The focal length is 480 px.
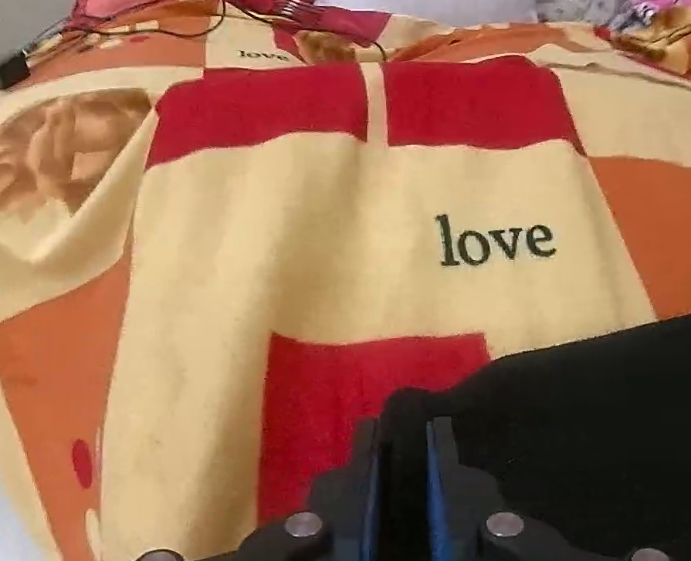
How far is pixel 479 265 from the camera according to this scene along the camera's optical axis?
19.2cm

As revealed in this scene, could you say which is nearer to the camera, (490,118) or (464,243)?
(464,243)

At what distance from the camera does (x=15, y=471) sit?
0.296 meters

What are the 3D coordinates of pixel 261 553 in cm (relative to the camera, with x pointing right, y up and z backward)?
(-1.5, -4.5, -6.9)

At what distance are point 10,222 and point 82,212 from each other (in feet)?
0.263

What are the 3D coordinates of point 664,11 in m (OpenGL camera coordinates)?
(0.542, 0.495, -0.601)

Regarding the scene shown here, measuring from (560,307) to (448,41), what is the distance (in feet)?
1.612

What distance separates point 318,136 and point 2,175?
10.79 inches

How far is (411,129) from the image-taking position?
228mm

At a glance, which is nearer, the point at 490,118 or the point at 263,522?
the point at 263,522

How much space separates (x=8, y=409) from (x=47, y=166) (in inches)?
7.37

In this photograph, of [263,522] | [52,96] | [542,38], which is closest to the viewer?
[263,522]

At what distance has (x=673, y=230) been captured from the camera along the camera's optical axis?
209 mm

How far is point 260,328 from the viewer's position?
0.162m

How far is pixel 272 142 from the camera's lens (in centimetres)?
21.3

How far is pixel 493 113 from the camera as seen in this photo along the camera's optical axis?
0.231m

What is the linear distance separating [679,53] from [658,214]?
600mm

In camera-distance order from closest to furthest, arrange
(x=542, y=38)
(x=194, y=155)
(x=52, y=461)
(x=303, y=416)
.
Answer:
(x=303, y=416), (x=194, y=155), (x=52, y=461), (x=542, y=38)

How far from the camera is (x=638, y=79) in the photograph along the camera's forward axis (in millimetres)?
266

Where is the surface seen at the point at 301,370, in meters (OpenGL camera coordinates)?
(-0.015, -0.030, -0.160)

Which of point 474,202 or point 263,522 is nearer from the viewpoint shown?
point 263,522

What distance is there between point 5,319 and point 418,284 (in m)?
0.311

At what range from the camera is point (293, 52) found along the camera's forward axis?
535mm
